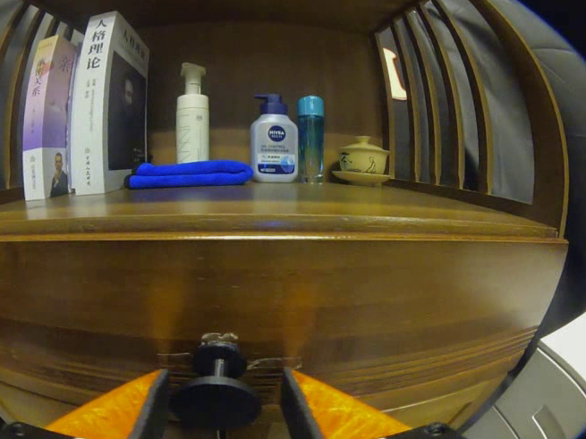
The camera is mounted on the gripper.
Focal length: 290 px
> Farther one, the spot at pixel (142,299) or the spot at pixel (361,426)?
The spot at pixel (142,299).
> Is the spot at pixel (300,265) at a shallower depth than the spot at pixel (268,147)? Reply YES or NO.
YES.
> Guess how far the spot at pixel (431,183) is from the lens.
38.0 cm.
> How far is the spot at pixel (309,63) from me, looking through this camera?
45.4 cm.
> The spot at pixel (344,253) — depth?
13.1 cm.
